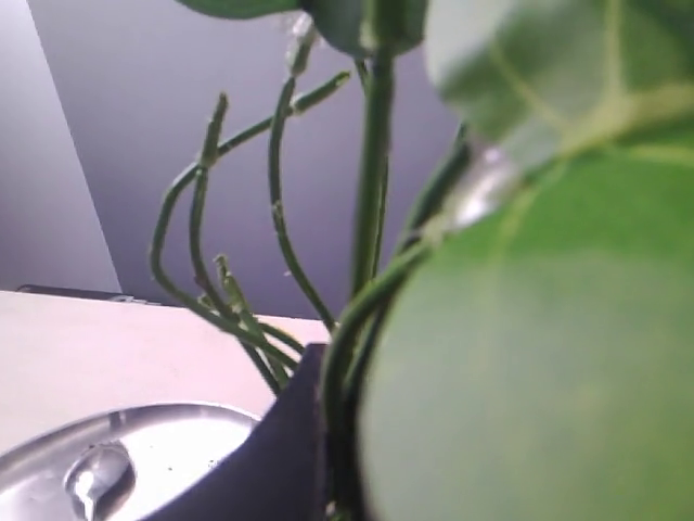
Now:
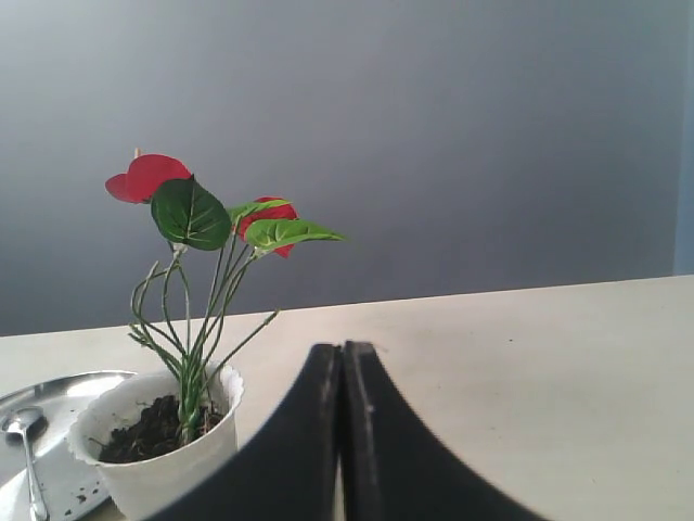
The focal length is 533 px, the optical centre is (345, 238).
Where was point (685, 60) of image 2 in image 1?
out of view
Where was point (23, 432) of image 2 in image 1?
[92, 502]
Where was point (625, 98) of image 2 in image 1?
out of view
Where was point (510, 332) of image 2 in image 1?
out of view
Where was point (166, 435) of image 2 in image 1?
out of view
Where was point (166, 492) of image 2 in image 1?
out of view
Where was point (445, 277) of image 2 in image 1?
out of view
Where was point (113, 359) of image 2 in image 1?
[240, 376]
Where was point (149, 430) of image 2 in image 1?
out of view
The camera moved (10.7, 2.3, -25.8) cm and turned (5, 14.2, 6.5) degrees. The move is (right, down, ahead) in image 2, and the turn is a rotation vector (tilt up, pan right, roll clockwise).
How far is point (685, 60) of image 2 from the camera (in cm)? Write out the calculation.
Match in image 1: out of view, so can't triangulate
Estimated depth ≈ 87.0 cm
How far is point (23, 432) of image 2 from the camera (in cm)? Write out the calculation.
Match in image 1: (92, 502)
Lens distortion: small
Without the rotation = (92, 502) rotated by (-5, -14.2, -6.5) degrees = (-73, 657)
Parallax in y = 657 - 432 = 225 px
Pixels from centre = 657 - 238 = 419 px
Depth = (focal length * move down - pixels from centre * move ahead) / parallax = (533 * 2.3 - 419 * (-25.8)) / 225 = (1225.9 - (-10810.2)) / 225 = 12036.1 / 225 = 53.5 cm
